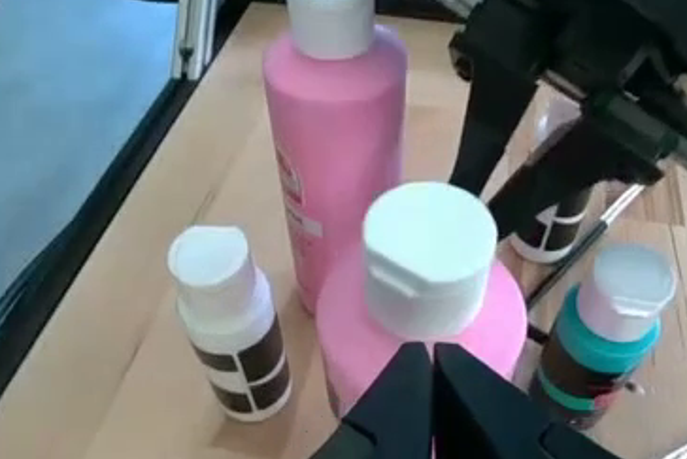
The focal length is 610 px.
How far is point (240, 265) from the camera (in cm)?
20.1
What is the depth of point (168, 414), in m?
0.272
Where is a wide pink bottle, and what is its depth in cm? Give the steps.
Position in the image: (336, 59)
Edge pixels: (274, 141), (402, 120)
Size in the image = sqrt((402 - 274)^2 + (141 - 120)^2) = 130 px
True size: about 4.6 cm
Distance from the camera = focal length * true size / size in the image = 610 * 4.6 / 130 = 21.6 cm
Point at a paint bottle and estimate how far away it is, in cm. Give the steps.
Position in the image: (223, 305)
Edge pixels: (188, 332), (274, 312)
Size in the image = sqrt((274 - 188)^2 + (332 - 312)^2) = 88 px
True size: about 3.1 cm
Distance from the camera = focal length * true size / size in the image = 610 * 3.1 / 88 = 21.5 cm
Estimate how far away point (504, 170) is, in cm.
37.7
